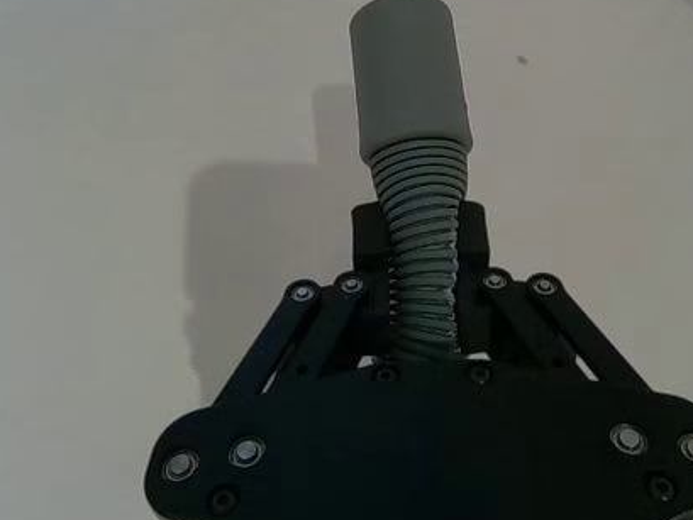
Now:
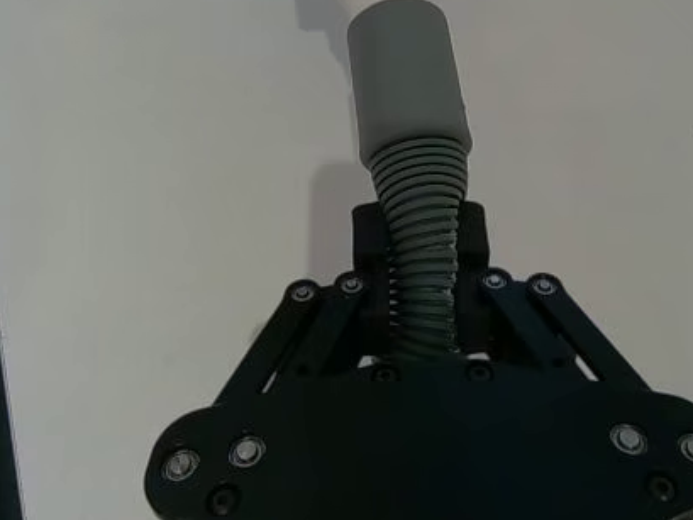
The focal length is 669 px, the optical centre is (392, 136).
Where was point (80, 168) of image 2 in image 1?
out of view
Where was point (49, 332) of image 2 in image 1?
out of view
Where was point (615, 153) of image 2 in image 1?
hidden
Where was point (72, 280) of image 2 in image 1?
out of view
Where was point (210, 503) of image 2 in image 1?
on the gripper
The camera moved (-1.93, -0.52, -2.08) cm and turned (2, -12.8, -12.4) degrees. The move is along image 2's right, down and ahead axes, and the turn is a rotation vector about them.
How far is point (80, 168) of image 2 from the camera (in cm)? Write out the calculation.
Same point in image 1: out of view, so can't triangulate
Depth by eye ≈ 25.4 cm
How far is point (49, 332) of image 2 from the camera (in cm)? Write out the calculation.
Same point in image 1: out of view, so can't triangulate
Depth by eye ≈ 21.8 cm
